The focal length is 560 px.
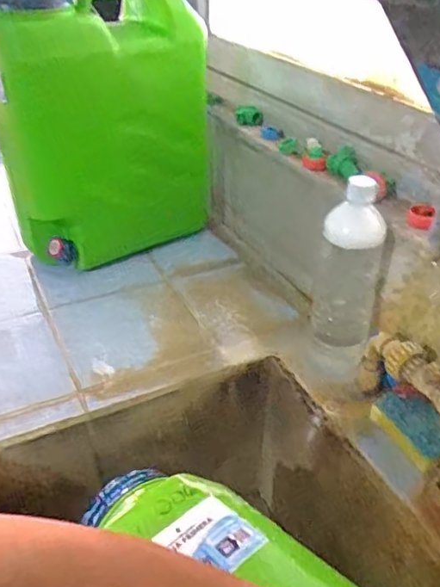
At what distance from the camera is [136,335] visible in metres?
0.868

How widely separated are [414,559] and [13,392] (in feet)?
1.770

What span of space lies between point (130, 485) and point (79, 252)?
552 millimetres

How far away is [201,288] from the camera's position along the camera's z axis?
3.162 feet

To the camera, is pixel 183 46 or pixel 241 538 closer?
pixel 241 538

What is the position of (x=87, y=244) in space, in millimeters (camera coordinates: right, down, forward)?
(-239, -89, 1032)

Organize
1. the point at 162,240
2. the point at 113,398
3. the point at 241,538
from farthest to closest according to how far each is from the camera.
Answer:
the point at 162,240 > the point at 113,398 > the point at 241,538

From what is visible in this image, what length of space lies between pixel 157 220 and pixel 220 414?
0.418 meters

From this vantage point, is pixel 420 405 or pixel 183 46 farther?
pixel 183 46

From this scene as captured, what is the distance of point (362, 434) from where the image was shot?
27.72 inches

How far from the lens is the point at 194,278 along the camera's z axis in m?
0.997

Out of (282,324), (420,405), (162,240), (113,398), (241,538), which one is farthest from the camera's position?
(162,240)

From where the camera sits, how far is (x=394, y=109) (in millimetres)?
755

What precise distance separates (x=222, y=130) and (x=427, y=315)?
2.130ft

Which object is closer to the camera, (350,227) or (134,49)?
(350,227)

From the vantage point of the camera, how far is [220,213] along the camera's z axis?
1.141 m

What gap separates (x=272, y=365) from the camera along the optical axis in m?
0.814

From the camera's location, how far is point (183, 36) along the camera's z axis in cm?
92.4

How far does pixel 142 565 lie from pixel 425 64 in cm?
35.6

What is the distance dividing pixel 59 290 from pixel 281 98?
0.514 metres

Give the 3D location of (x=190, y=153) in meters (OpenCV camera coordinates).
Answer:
(-0.051, -0.249, 1.011)

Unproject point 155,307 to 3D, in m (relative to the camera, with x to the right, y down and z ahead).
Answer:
(-0.106, 0.024, 0.933)

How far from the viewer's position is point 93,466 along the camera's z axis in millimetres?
749
